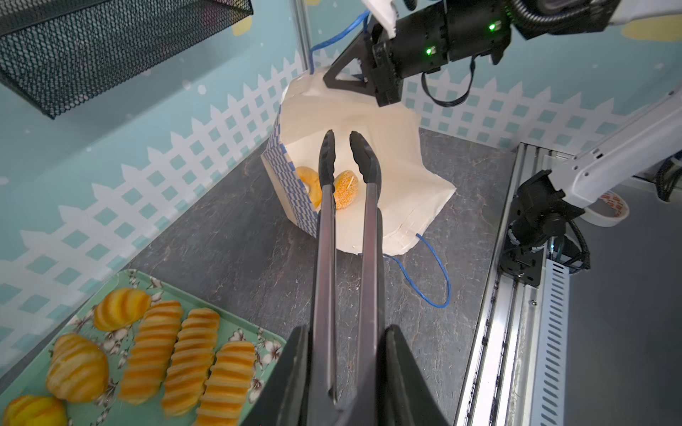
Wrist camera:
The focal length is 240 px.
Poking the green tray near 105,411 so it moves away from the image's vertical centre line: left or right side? right
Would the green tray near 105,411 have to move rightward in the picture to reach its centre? yes
